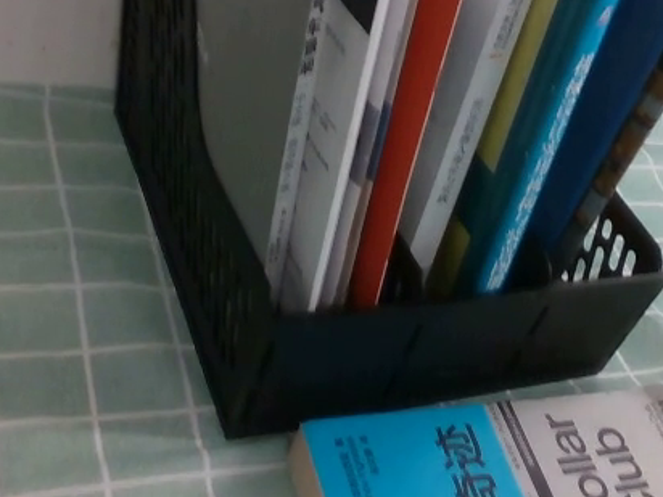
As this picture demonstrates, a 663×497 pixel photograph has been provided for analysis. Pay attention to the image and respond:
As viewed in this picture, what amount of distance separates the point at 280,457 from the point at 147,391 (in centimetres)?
7.8

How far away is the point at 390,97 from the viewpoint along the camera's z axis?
400 millimetres

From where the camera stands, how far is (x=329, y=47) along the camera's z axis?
1.232ft

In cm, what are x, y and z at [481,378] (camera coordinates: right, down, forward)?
(8.7, 7.6, 56.6)

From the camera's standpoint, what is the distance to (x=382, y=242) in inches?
17.71

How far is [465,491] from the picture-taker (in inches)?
19.57

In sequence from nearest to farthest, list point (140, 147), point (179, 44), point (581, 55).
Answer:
point (581, 55), point (179, 44), point (140, 147)

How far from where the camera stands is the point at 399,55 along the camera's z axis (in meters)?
0.38

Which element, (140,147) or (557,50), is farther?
(140,147)

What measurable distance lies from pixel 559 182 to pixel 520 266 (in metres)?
0.06

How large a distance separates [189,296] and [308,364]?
106 millimetres

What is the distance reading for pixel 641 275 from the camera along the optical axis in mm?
554

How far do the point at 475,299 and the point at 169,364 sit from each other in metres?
0.17

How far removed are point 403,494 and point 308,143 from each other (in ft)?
0.61

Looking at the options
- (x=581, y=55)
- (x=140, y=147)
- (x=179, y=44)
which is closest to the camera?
(x=581, y=55)

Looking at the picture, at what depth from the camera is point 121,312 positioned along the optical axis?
55.1 cm

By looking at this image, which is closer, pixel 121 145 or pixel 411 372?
pixel 411 372

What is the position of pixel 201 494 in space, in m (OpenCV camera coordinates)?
(-0.063, 0.120, 0.486)

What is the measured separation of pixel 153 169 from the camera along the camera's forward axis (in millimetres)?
598

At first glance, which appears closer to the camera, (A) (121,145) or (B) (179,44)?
(B) (179,44)

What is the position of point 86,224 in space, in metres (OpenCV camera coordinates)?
(-0.145, -0.015, 0.591)

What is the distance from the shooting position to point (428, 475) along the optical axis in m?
0.50

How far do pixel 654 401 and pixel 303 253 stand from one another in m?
0.26
